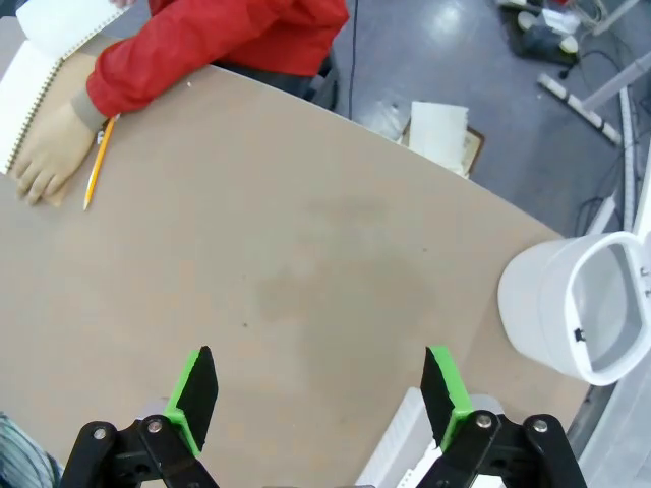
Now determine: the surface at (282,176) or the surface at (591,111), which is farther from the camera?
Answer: The surface at (591,111).
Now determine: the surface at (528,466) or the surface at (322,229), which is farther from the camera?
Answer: The surface at (322,229).
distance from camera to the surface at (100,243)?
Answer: 39.2 centimeters.
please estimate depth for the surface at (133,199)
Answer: 39.4 centimeters.
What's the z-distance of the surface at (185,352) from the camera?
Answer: 38.8 centimeters.
